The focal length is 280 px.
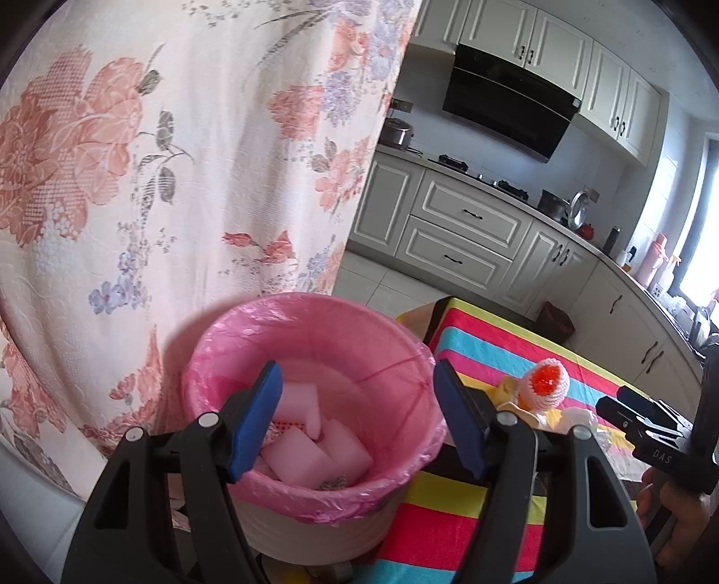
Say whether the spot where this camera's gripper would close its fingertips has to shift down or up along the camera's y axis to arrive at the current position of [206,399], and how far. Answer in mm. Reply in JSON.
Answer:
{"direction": "down", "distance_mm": 55}

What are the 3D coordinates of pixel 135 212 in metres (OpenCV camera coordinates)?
(-0.140, -0.052, 0.128)

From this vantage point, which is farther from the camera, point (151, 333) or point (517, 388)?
point (517, 388)

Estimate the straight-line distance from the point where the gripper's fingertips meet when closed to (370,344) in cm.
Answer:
21.4

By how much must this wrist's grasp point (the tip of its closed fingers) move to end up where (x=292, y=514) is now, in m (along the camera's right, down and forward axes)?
(-0.046, 0.121, 0.017)

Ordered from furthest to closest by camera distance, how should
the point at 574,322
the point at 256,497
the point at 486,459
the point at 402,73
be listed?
1. the point at 402,73
2. the point at 574,322
3. the point at 256,497
4. the point at 486,459

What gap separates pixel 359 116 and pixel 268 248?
0.898ft

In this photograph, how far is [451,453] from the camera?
0.28 m

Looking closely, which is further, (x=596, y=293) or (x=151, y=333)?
(x=596, y=293)

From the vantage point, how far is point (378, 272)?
1858 mm

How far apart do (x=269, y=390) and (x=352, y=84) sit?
389mm

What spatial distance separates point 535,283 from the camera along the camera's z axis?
1.57 m

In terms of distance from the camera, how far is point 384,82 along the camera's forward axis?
0.40 meters

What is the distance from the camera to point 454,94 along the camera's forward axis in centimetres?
149.8

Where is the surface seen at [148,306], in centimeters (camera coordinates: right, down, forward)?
(-16.6, 0.8, 17.5)

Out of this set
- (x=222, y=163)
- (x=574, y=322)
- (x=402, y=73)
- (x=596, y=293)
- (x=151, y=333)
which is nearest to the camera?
(x=151, y=333)

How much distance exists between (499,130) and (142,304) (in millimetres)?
2208

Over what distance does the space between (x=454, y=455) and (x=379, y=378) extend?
138 mm

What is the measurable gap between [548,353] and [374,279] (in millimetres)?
1341

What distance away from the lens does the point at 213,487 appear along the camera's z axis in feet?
0.16

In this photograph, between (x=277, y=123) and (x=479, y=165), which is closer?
(x=277, y=123)

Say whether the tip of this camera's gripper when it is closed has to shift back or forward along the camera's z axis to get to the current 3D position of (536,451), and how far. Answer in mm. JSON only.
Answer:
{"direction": "back", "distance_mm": 75}

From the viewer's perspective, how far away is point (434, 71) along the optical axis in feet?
5.13

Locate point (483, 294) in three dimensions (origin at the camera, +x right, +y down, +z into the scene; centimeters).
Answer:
(85.8, -0.8, 174.8)

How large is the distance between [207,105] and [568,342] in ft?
6.68

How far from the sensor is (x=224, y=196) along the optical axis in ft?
0.74

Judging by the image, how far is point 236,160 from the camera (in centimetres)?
21.3
